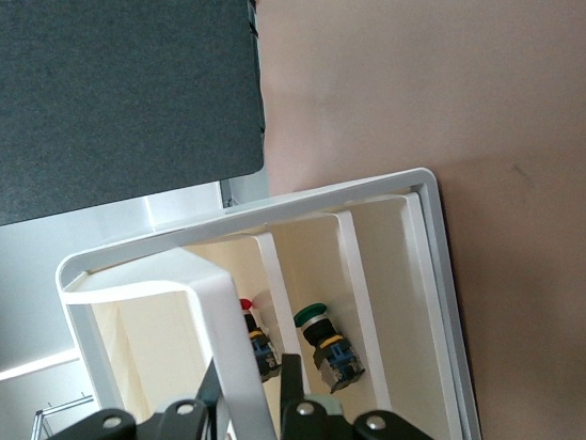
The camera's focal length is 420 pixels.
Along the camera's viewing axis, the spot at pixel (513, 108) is 27.3 cm out.
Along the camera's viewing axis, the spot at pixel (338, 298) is 38.0 cm out.
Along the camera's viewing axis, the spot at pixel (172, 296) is 30.1 cm out.
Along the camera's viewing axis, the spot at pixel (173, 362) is 30.9 cm out.
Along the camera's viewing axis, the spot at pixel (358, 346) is 36.4 cm out.
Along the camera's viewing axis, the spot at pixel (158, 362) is 30.5 cm out.
